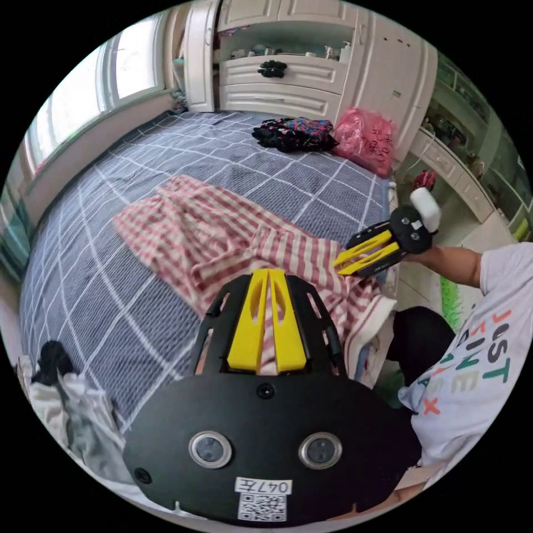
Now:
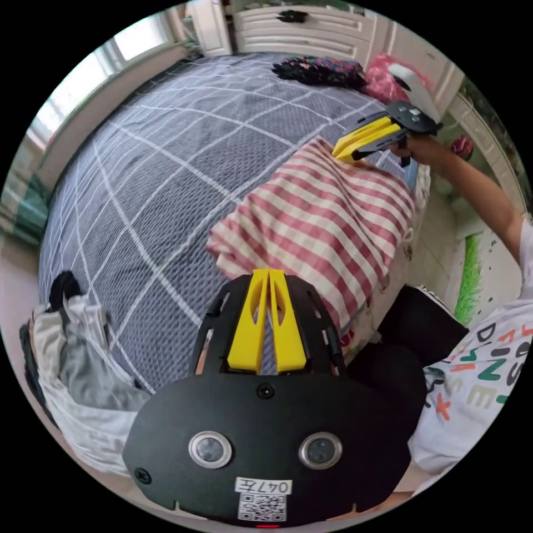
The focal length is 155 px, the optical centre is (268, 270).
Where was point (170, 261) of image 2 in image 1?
[180, 358]
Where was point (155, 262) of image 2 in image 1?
[163, 358]
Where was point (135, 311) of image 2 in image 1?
[148, 404]
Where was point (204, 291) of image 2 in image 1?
hidden
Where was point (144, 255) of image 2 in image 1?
[148, 348]
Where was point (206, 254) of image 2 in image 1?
hidden
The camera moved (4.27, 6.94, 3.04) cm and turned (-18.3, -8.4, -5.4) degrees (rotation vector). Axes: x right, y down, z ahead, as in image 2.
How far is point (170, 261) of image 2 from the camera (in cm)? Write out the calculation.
Match in image 1: (180, 358)
Lens distortion: too large to triangulate
Estimated depth ≈ 22.3 cm
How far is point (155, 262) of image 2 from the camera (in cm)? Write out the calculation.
Match in image 1: (163, 358)
Lens distortion: too large to triangulate
Estimated depth ≈ 22.1 cm
